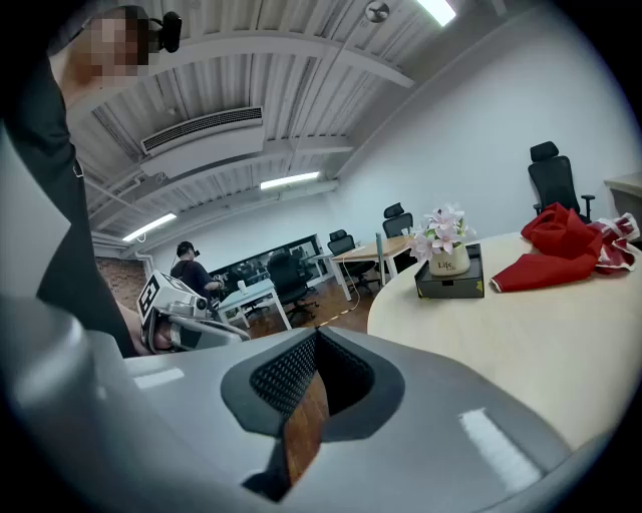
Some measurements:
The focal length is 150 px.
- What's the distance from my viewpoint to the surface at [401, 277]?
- about 65.5 cm
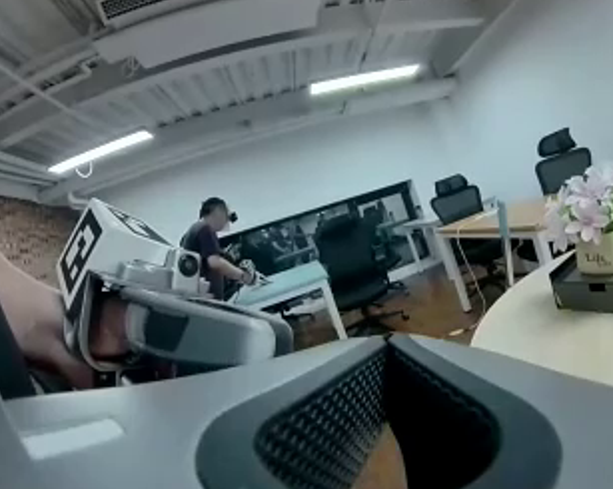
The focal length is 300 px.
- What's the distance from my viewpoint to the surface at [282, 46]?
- about 236.1 cm
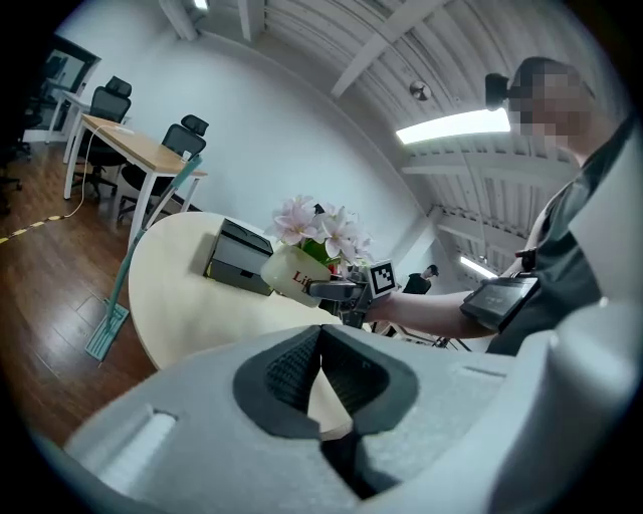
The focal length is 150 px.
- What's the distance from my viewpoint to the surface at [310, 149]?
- about 197.4 cm
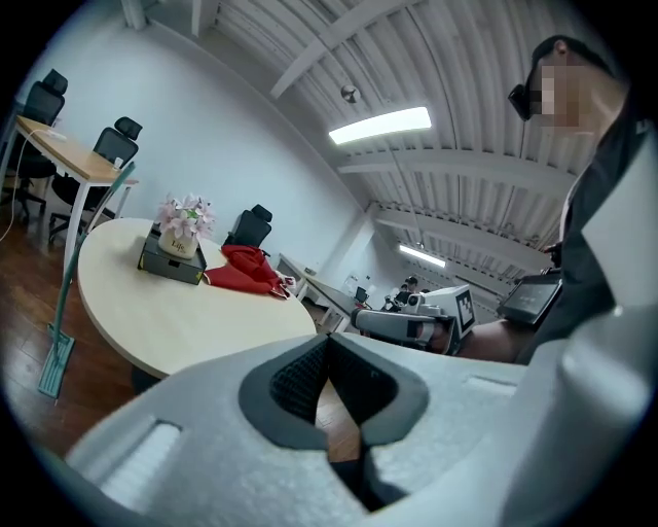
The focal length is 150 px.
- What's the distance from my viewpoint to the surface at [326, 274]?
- about 343.9 cm
